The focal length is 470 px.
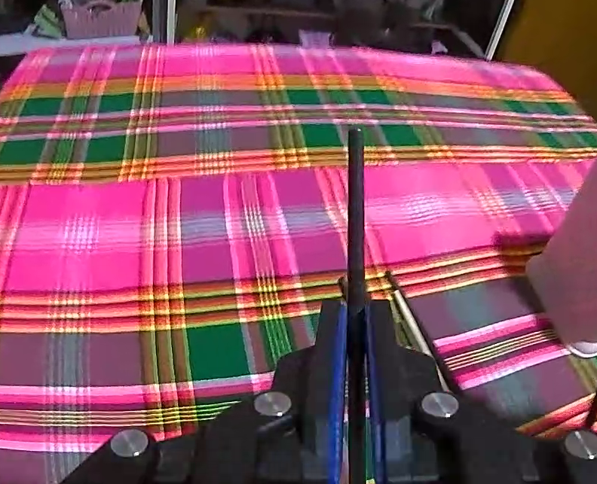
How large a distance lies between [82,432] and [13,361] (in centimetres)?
6.5

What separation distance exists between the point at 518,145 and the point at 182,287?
0.385 m

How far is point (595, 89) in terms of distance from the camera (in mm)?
1675

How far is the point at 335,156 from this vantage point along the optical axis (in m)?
0.405

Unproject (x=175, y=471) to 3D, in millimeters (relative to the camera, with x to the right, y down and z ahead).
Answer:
(-22, 39, 70)

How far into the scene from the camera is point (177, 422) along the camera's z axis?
240mm

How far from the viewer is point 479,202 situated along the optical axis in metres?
0.391

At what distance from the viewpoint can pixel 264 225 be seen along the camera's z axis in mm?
343

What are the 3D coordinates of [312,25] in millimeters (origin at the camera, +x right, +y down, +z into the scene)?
(34, -731, 1449)

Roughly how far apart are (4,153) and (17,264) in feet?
0.435

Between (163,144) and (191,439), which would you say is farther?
(163,144)

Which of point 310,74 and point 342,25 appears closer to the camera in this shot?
point 310,74

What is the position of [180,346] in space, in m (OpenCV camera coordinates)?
(-0.072, 0.064, 0.271)

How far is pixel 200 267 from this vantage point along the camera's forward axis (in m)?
0.307

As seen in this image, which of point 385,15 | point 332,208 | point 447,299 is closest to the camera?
point 447,299

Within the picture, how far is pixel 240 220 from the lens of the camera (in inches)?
13.56

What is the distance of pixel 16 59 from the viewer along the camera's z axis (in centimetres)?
112.4

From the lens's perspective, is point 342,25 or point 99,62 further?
point 342,25

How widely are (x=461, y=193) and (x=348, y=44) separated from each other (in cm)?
111.1

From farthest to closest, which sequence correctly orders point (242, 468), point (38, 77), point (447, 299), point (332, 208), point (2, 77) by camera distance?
point (2, 77) > point (38, 77) > point (332, 208) > point (447, 299) > point (242, 468)

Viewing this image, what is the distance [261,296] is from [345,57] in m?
0.371

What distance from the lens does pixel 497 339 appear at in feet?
0.974

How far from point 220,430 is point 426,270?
27.8cm
